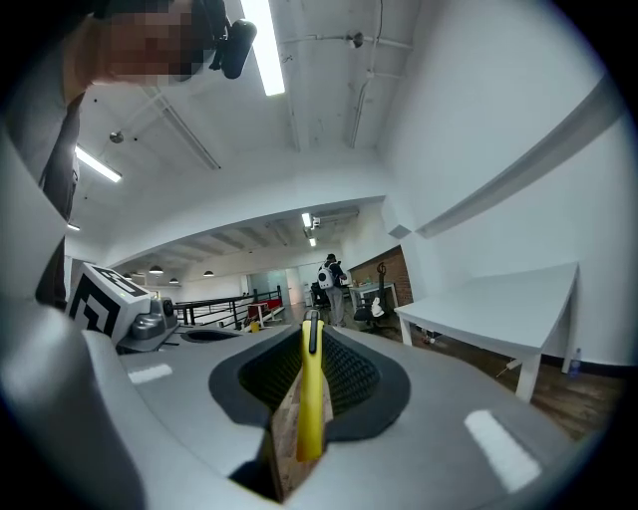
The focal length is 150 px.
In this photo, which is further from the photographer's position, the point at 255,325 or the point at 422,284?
the point at 255,325

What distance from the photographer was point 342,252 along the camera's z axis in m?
6.047

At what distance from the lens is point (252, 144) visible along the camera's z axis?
207.1cm

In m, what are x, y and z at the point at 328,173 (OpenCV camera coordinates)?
(0.156, -1.174, 2.118)

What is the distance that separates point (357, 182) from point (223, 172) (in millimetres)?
2241

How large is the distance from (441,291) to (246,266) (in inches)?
242.21

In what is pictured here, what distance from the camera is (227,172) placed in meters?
2.184

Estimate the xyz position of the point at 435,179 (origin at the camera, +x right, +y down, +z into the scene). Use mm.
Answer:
(1200, -738, 1232)

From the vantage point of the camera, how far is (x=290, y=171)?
213.7cm

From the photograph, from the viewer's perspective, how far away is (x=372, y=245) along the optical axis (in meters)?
3.545

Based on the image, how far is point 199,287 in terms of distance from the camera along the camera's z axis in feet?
18.000

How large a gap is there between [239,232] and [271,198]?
3454 millimetres

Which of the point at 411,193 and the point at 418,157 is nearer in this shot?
the point at 418,157

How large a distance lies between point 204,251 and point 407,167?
6787mm

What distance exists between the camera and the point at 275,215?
6.866 ft

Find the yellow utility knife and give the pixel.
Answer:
[309, 398]

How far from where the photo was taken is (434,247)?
164.0 centimetres

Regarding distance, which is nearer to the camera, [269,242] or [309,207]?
[309,207]
